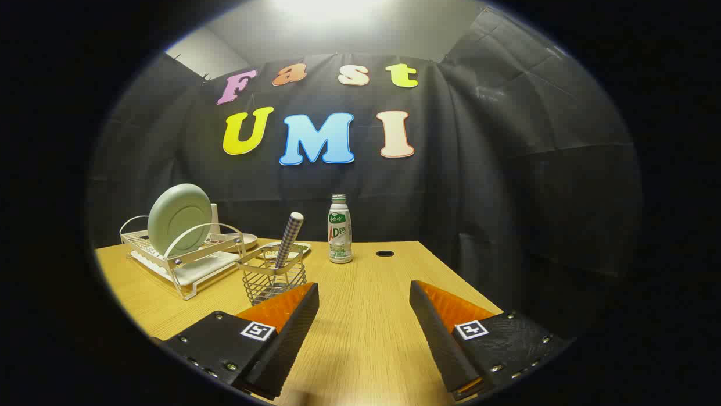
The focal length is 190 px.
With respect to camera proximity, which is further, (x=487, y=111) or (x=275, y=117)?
(x=275, y=117)

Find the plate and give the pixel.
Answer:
(178,218)

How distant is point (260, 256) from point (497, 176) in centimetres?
88.7

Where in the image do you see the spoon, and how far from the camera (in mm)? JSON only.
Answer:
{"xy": [289, 237], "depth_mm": 177}

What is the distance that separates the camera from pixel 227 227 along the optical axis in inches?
30.63

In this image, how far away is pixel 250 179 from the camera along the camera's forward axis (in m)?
0.799

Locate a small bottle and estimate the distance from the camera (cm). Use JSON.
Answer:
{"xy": [340, 230], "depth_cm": 46.3}

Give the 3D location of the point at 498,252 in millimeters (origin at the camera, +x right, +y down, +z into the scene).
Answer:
(537, 214, 573)

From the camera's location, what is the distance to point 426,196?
0.830 m

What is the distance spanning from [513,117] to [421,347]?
32.92 inches

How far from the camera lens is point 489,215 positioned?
641 millimetres

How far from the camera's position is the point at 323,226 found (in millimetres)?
819

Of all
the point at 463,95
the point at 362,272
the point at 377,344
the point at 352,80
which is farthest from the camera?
the point at 352,80

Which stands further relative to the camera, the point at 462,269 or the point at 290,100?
the point at 290,100

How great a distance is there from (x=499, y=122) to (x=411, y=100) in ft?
1.625

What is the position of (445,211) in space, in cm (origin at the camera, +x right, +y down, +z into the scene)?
(39.9, 4.3, 82.7)

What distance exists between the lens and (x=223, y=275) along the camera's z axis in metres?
0.317

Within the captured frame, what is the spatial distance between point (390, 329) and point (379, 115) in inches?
37.84

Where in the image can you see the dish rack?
(183,257)

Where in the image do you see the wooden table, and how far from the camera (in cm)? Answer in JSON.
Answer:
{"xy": [369, 342], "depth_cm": 16.5}

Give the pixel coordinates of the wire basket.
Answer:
[274, 275]

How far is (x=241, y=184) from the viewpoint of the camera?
0.794m

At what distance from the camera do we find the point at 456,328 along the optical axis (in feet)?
0.201
